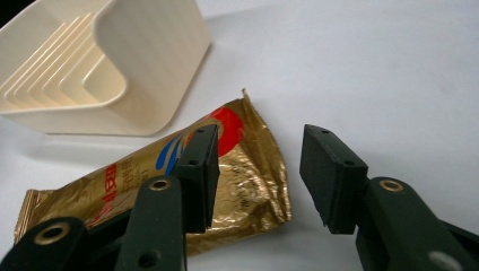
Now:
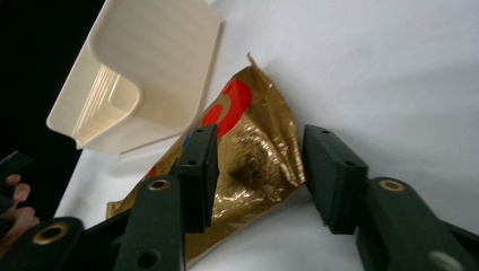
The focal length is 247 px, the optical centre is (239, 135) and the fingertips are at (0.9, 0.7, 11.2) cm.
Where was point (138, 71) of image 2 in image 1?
[129, 64]
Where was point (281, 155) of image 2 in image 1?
[271, 192]
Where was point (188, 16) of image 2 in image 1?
[186, 27]
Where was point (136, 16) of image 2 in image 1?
[144, 11]
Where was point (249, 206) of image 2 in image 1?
[232, 229]
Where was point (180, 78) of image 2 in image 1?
[164, 84]
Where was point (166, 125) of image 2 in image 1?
[134, 124]
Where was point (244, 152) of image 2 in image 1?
[235, 180]
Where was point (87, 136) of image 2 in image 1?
[19, 105]
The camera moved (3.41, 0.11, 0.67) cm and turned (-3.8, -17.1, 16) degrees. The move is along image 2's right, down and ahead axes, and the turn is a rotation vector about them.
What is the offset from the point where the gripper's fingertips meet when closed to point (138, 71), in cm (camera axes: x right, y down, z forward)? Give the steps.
In image 1: (129, 64)
Lens distortion: small
With the camera's turn undone = (129, 64) rotated by (3.8, 17.1, -16) degrees = (191, 74)
Disparity in x = 191 − 138 = 53 px
Pixels from centre = 191 − 239 = -48 px
Depth = (focal length × move right − pixels from centre × move ahead) / disparity = (247 × 3.41 − (-48) × 0.67) / 53 = (842.27 − (-32.16)) / 53 = 874.43 / 53 = 16.5 cm
Right of the camera = (x − centre x) × depth / focal length = (138 − 239) × 16.5 / 247 = -6.7 cm
Down from the camera = (y − centre y) × depth / focal length = (71 − 135) × 16.5 / 247 = -4.3 cm
From the fingertips = (right, down, depth) − fingertips = (-6.7, -4.3, 16.5) − (0.9, 0.7, 11.2) = (-7.6, -5.0, 5.3) cm
Would the fingertips close on that exact spot? no
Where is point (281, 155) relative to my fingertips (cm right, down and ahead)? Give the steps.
In image 1: (271, 192)
Lens distortion: small
With the camera's turn undone = (271, 192) rotated by (3.8, 17.1, -16) degrees = (364, 157)
Disparity in x = 364 − 281 = 83 px
Pixels from centre = 364 − 239 = 125 px
Depth = (focal length × move right − pixels from centre × move ahead) / disparity = (247 × 3.41 − 125 × 0.67) / 83 = (842.27 − 83.75) / 83 = 758.52 / 83 = 9.1 cm
Right of the camera = (x − centre x) × depth / focal length = (281 − 239) × 9.1 / 247 = 1.5 cm
Down from the camera = (y − centre y) × depth / focal length = (155 − 135) × 9.1 / 247 = 0.7 cm
From the fingertips = (right, down, depth) − fingertips = (1.5, 0.7, 9.1) − (0.9, 0.7, 11.2) = (0.6, 0.0, -2.1) cm
Would the fingertips close on that exact spot? yes
